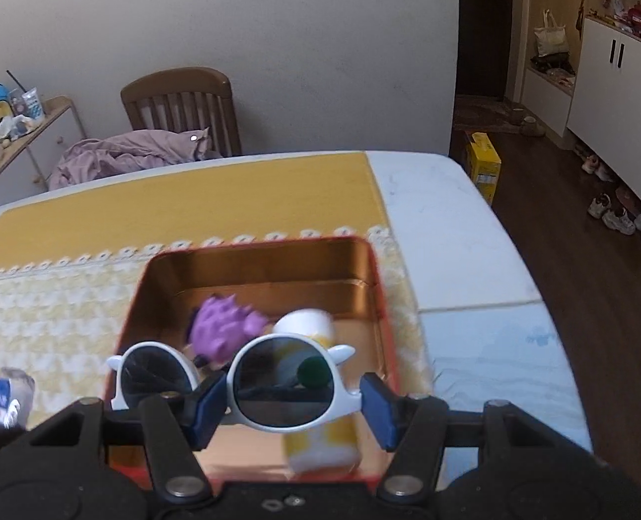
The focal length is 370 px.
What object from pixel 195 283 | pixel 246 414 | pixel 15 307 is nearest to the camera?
pixel 246 414

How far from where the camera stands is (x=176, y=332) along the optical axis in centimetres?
30.3

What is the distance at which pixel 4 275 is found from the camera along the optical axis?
1.271ft

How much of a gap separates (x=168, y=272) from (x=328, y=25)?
0.983 meters

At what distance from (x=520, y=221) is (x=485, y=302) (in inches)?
56.87

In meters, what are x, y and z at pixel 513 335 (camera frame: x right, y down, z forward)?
(0.168, 0.062, 0.286)

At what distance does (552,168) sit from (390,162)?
6.467 feet

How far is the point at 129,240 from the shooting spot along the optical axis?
40.4cm

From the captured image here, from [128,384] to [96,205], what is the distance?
0.447 m

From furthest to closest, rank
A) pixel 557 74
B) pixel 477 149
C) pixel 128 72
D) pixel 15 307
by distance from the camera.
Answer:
1. pixel 557 74
2. pixel 477 149
3. pixel 128 72
4. pixel 15 307

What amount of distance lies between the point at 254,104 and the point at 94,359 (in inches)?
40.22

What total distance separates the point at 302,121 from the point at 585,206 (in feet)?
5.109

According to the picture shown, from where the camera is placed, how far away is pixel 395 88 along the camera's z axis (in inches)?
43.40

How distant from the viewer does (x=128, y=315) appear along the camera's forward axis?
0.242 metres

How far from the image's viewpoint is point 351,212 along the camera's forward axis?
0.407m

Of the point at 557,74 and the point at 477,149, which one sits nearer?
the point at 477,149

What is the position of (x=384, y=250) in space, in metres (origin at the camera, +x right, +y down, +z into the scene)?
(0.062, -0.010, 0.360)

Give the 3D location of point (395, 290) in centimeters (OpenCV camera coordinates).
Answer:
(6.7, 2.7, 32.6)

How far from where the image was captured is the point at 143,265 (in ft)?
1.223

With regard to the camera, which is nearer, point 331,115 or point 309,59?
point 309,59

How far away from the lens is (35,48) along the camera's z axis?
81.9cm

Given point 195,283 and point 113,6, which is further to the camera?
point 113,6

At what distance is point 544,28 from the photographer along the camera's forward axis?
6.400 feet
